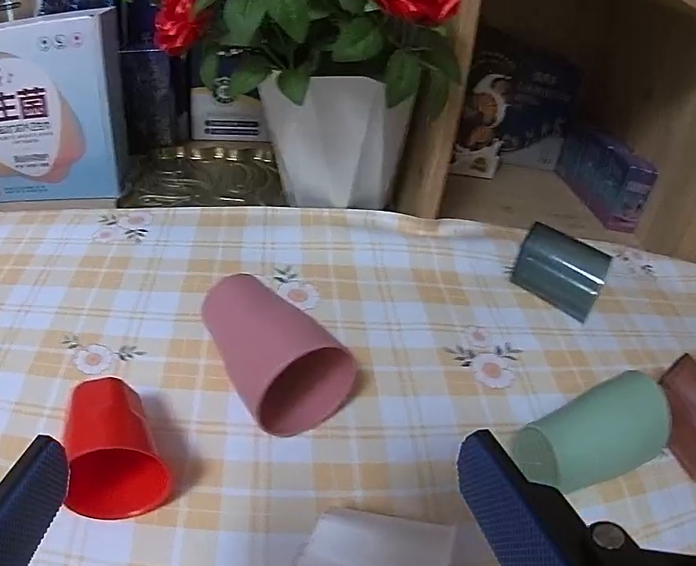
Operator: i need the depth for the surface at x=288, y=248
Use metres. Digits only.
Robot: 0.467
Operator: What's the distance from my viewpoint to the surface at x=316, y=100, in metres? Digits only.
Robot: 0.430
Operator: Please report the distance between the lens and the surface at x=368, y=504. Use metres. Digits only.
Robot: 0.276
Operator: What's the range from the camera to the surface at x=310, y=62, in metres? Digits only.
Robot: 0.386
